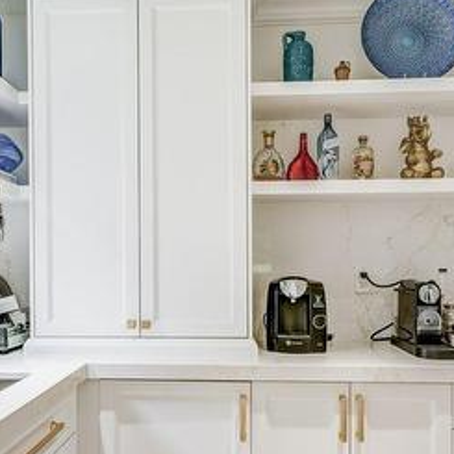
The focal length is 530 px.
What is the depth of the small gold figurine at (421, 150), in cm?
200.2
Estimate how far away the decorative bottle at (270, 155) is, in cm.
198.6
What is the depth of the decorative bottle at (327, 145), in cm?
196.0
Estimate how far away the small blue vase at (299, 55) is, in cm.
195.0
